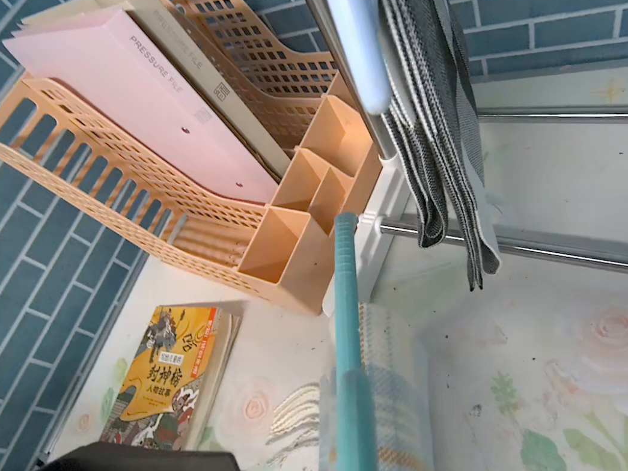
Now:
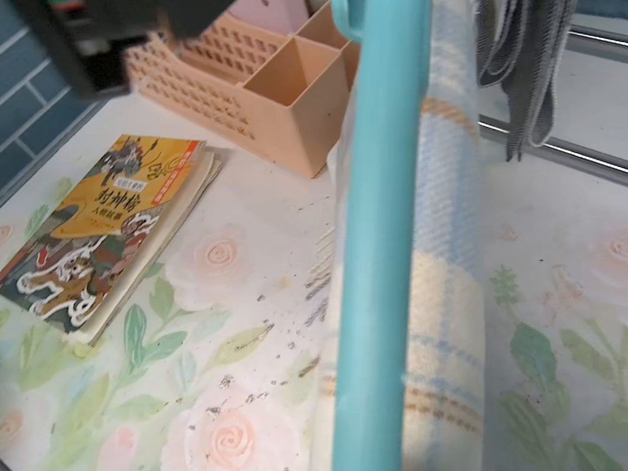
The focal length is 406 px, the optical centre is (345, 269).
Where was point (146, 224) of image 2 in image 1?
[190, 398]
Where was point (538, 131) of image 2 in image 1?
[488, 268]
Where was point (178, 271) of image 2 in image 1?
[225, 431]
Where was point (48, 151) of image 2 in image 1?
[105, 325]
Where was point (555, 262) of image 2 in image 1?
[548, 358]
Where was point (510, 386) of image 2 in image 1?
out of view
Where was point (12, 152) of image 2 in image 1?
[77, 340]
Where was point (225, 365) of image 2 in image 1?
out of view
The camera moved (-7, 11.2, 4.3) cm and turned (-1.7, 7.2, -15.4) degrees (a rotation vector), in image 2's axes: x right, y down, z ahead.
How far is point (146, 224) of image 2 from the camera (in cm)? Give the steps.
Same point in image 1: (190, 398)
Lens distortion: small, but non-square pixels can throw off triangulation
Depth ≈ 41.8 cm
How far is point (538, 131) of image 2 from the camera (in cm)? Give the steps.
Same point in image 1: (488, 268)
Lens distortion: small, but non-square pixels can throw off triangulation
Depth ≈ 30.6 cm
